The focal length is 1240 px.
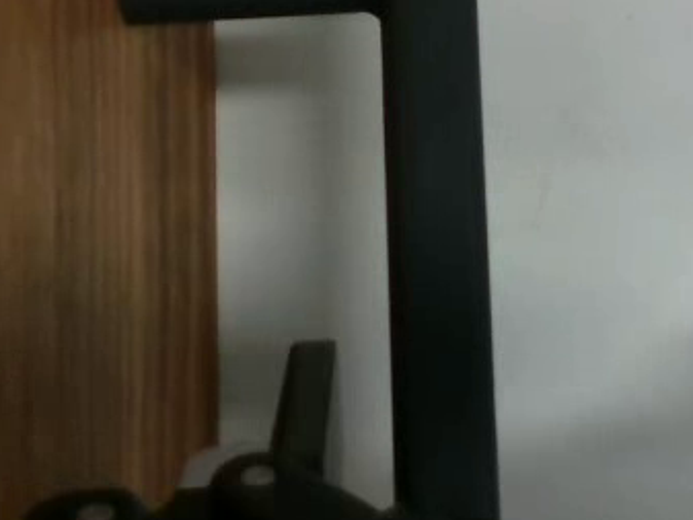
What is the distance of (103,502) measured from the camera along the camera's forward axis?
0.439 ft

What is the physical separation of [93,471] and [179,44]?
0.286ft

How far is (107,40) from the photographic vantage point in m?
0.189

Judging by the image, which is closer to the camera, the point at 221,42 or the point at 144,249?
the point at 144,249

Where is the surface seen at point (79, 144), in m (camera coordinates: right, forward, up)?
(-0.037, 0.174, 0.016)

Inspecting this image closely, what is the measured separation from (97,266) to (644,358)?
0.364 ft

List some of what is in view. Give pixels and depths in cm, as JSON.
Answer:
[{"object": "black T-bar handle", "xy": [430, 140], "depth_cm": 17.8}]

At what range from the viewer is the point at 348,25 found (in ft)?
0.845

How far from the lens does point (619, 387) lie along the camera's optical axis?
0.238 meters

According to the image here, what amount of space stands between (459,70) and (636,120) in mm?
77

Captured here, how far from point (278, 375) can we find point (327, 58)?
6.6cm

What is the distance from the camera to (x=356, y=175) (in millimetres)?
253

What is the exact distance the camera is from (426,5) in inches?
7.16

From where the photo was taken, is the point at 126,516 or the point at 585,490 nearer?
the point at 126,516

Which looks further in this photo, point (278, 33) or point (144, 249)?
point (278, 33)

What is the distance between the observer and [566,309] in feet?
0.793

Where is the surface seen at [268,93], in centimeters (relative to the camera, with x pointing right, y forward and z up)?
(-1.6, 25.8, 3.5)

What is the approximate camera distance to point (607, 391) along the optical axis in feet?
0.782
